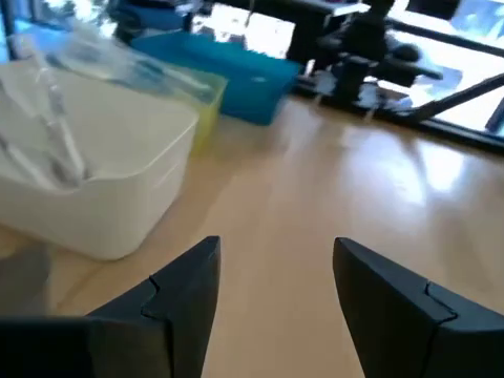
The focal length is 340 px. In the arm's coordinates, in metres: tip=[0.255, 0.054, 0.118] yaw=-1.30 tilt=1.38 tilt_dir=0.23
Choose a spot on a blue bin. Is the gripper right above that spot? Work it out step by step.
Blue bin: at (268, 84)
Spot straight below the gripper: below the picture
Gap right in the picture ≈ 0.032 m
Gap up in the picture ≈ 0.418 m
Picture right, in the arm's axes = (cos(yaw), sin(yaw)) = (cos(-1.30), sin(-1.30)) = (0.267, -0.964)
Picture up, in the arm's axes = (-sin(yaw), cos(yaw)) = (0.964, 0.267)
Move = gap right × picture right + gap up × picture up = 0.032 × (0.267, -0.964) + 0.418 × (0.964, 0.267) = (0.411, 0.081) m
Target = tip + move = (0.255, 0.054) + (0.411, 0.081) = (0.666, 0.135) m
Length of the move = √(0.411² + 0.081²) = 0.419 m
Lined up (within 0.02 m)? 0.419 ≥ 0.02, so no
